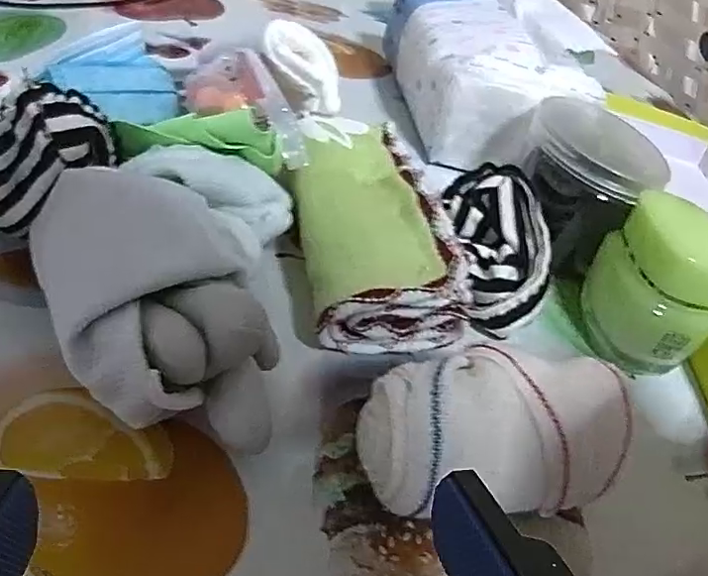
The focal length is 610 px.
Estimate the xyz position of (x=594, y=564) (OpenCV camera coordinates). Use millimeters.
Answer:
(81, 85, 171)

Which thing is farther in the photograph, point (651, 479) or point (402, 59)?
point (402, 59)

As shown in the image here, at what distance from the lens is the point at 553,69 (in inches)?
10.99

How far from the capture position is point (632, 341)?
22.4 centimetres

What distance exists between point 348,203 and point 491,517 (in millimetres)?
135

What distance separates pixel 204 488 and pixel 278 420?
1.28 inches

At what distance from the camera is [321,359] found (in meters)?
0.203

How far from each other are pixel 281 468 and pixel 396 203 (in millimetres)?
101

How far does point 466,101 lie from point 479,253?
3.38 inches

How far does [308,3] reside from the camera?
0.460m

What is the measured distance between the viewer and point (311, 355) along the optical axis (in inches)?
8.00

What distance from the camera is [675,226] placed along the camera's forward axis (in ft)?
0.692

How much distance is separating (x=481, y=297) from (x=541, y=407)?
0.253 ft

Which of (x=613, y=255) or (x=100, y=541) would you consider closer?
(x=100, y=541)

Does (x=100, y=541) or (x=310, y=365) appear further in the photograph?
(x=310, y=365)

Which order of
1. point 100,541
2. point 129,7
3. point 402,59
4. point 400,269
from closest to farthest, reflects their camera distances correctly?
1. point 100,541
2. point 400,269
3. point 402,59
4. point 129,7

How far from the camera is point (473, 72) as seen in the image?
27.1 centimetres

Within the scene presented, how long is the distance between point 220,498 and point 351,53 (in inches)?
12.84

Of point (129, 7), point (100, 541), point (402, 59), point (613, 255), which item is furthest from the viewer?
point (129, 7)

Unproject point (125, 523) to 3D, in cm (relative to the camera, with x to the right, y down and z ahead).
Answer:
(-5.9, 6.3, 14.6)

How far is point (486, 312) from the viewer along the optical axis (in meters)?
0.221

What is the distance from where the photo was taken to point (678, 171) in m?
0.400

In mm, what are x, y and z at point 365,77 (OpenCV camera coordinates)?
(11, -131, 369)
